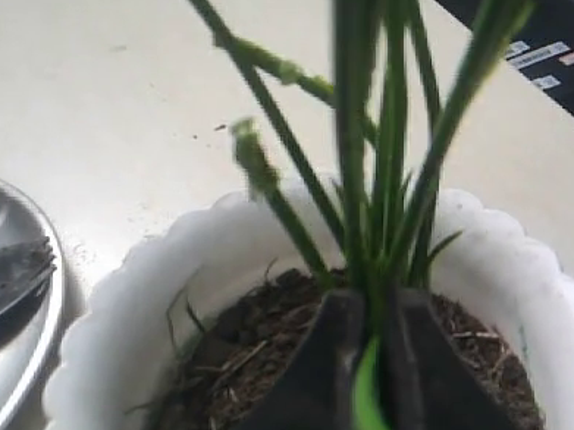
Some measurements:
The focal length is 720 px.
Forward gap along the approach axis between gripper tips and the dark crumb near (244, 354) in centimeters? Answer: 5.0cm.
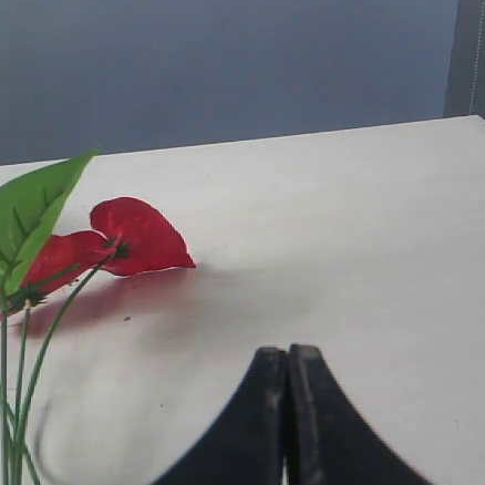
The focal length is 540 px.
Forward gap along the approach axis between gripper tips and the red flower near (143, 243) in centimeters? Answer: 28.5cm.
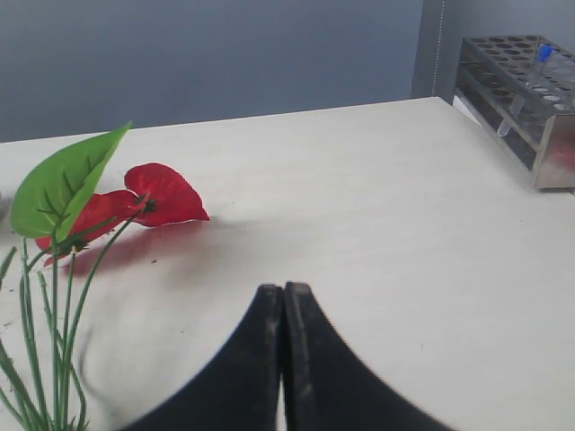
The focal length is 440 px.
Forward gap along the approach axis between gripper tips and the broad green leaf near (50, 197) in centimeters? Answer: 18.8cm.
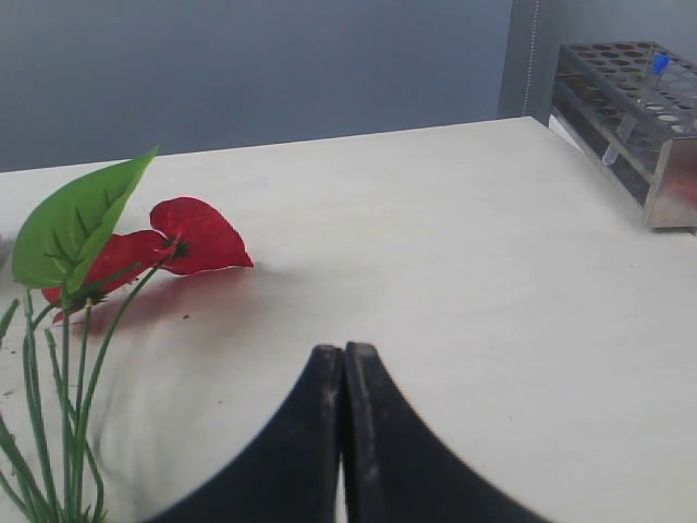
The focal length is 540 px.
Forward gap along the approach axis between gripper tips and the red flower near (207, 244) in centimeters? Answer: 28.9cm.
